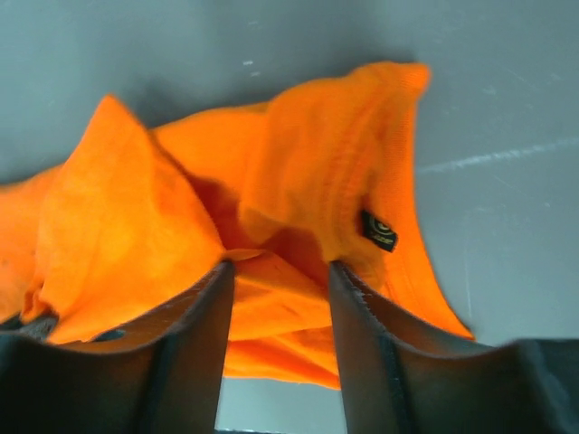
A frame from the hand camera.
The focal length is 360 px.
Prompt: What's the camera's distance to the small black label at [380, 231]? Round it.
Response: 16 cm

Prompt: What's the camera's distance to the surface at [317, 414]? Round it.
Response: 24 cm

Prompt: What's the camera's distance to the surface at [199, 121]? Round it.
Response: 14 cm

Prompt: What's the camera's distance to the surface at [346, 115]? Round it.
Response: 12 cm

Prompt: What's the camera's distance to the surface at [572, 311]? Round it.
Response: 16 cm

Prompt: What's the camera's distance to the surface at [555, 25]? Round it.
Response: 12 cm

